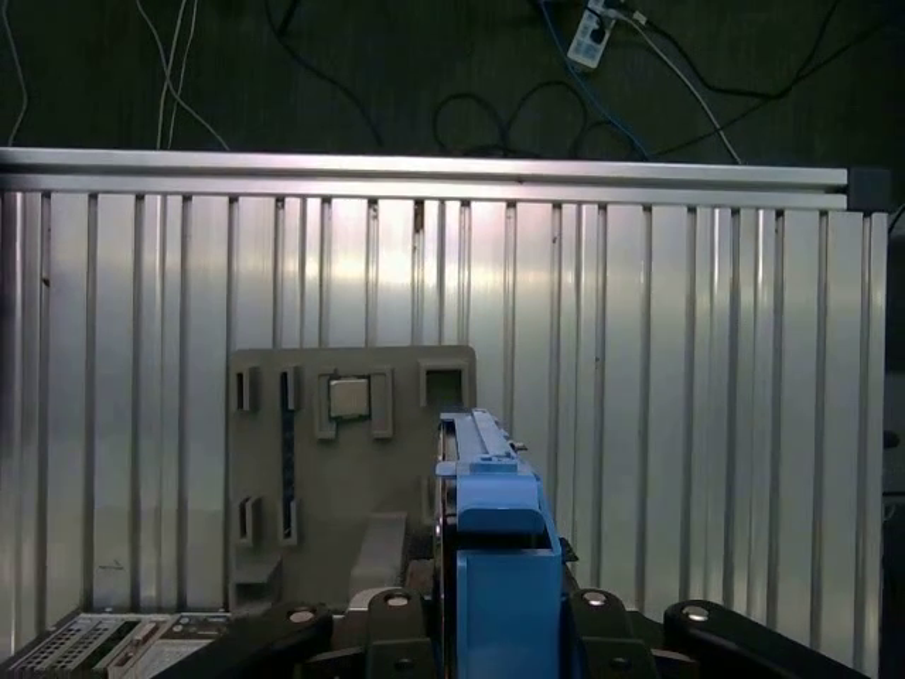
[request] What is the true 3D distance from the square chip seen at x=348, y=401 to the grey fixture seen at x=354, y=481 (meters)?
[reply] 0.070 m
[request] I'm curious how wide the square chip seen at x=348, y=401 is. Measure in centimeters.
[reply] 3.1 cm
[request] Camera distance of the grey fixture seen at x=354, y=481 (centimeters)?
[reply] 47.7 cm
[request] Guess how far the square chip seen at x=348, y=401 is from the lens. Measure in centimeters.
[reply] 46.8 cm
